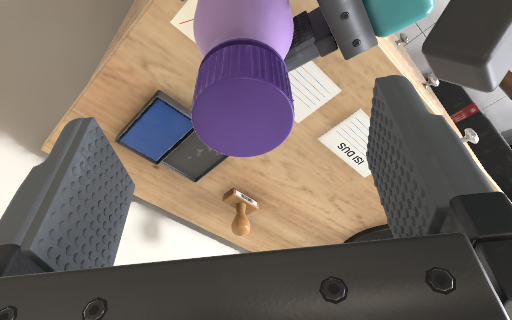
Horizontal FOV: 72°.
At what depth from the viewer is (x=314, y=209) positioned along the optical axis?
65.2cm

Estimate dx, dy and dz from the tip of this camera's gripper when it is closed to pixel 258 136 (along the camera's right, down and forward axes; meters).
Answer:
(0.007, -0.001, 0.010)

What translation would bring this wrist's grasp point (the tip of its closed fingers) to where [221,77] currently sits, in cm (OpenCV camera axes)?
(-0.6, -2.1, -0.7)

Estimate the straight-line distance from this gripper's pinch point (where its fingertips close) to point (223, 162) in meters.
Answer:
0.430

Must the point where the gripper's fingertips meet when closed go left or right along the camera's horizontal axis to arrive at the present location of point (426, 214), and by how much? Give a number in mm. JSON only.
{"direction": "right", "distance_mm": 46}

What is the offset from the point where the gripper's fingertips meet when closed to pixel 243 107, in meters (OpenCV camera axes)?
(0.001, -0.011, 0.000)

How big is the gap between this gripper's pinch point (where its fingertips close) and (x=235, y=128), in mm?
8

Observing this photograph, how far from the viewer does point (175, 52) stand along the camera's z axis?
16.66 inches

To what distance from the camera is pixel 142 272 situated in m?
0.068

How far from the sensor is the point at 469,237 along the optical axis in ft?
0.231

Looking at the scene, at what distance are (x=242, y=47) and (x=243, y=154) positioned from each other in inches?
1.69

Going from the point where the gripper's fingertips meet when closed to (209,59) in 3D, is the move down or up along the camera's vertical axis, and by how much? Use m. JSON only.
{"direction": "up", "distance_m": 0.032}

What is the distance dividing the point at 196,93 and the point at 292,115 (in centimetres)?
3.7

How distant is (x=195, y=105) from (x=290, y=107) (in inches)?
1.39

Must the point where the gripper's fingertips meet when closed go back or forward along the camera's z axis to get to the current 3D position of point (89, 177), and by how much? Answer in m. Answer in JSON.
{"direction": "back", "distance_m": 0.018}

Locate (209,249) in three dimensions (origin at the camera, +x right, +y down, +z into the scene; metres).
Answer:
(-0.092, 0.178, 0.698)

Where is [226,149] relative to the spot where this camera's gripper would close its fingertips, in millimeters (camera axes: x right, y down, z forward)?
(-6, 4, 15)

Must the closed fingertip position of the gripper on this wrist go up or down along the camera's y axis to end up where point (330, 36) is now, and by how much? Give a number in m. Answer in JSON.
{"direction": "up", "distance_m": 0.062}

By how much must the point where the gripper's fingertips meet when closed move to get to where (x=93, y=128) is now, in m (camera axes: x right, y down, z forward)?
(-0.049, -0.003, -0.011)

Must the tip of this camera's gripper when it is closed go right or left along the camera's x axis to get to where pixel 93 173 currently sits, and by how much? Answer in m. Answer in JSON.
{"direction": "left", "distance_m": 0.048}
